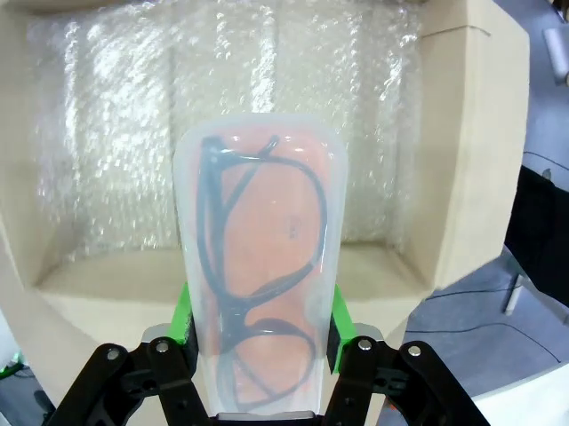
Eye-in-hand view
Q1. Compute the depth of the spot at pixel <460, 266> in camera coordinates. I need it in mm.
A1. Along the camera's viewing axis, the spot at pixel <460, 266> is 248 mm out.

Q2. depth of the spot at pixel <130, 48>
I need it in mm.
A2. The spot at pixel <130, 48> has a depth from the camera of 236 mm.

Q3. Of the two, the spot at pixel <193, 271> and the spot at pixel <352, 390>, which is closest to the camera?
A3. When the spot at pixel <193, 271> and the spot at pixel <352, 390> are compared by distance to the camera, the closer is the spot at pixel <352, 390>.

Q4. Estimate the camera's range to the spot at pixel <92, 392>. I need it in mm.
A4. The distance from the camera to the spot at pixel <92, 392> is 70 mm.

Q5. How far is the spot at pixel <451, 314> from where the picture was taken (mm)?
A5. In this image, the depth of the spot at pixel <451, 314> is roughly 1550 mm.

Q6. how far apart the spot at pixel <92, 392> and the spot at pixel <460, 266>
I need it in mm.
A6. From the spot at pixel <92, 392> to the spot at pixel <460, 266> it is 273 mm.

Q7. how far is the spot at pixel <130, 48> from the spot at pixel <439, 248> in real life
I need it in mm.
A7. Straight-line distance, the spot at pixel <439, 248> to the spot at pixel <130, 48>: 315 mm.

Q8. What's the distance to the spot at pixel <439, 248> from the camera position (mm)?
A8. The spot at pixel <439, 248> is at a depth of 235 mm.

